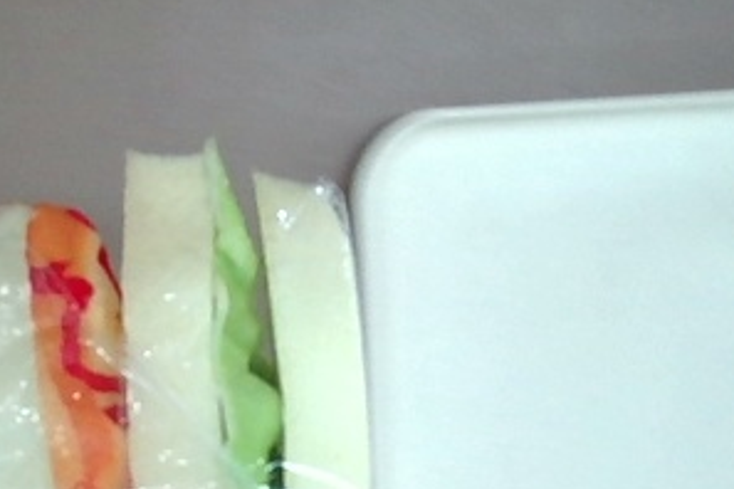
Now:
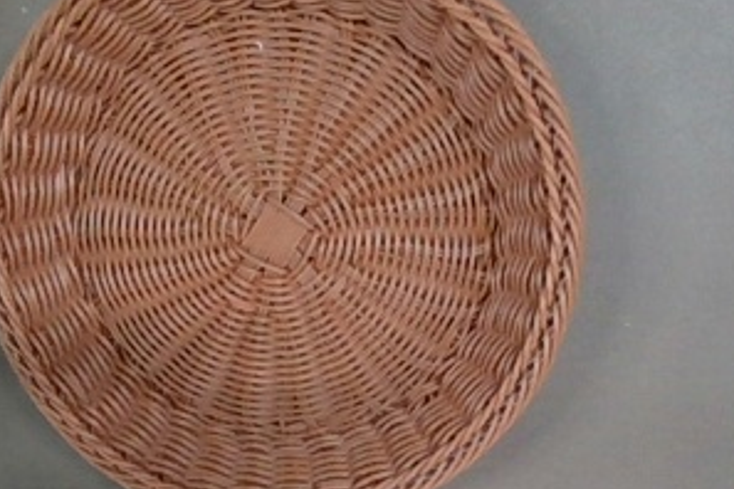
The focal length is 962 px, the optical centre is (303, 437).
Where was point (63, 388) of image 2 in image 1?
out of view
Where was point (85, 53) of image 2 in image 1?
out of view
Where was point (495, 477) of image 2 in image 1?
out of view
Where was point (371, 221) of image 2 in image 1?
out of view
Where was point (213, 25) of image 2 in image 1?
out of view
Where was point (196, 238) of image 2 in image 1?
out of view
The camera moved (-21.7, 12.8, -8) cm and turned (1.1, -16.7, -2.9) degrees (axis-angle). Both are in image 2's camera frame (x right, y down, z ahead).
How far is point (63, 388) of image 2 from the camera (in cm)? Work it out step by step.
Match in image 1: out of view, so can't triangulate
Estimated depth ~ 49.5 cm
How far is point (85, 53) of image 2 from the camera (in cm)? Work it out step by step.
Match in image 1: out of view, so can't triangulate
Estimated depth ~ 45.4 cm
